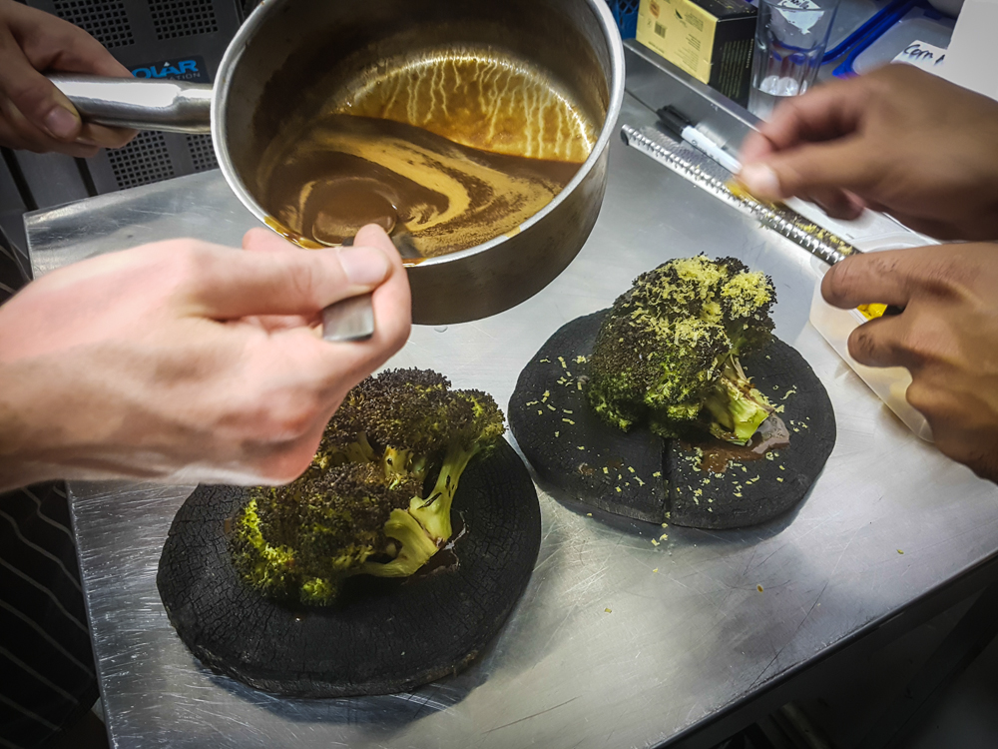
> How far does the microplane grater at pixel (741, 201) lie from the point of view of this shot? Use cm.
56.7
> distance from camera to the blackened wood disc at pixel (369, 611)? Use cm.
53.1
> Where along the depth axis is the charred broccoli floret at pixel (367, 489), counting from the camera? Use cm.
51.8
